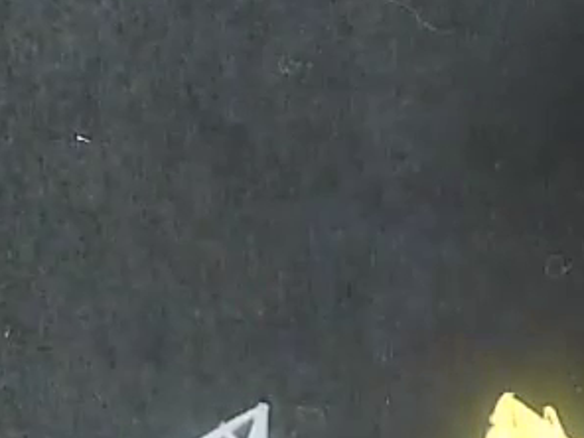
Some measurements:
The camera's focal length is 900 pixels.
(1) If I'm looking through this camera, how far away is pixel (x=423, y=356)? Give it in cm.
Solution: About 26.3 cm
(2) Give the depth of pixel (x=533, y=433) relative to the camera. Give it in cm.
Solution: About 12.3 cm
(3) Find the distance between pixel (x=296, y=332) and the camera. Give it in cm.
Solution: About 26.4 cm
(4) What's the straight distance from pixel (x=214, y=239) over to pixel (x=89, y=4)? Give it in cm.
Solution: About 7.4 cm
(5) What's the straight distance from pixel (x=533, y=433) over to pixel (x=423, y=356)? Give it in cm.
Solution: About 14.1 cm
